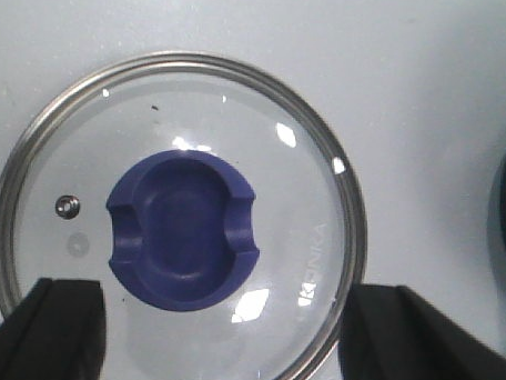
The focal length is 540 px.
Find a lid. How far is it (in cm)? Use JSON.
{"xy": [178, 180], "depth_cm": 21.2}
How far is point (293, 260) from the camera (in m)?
0.264
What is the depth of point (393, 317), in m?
0.100
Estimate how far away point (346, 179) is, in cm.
26.9
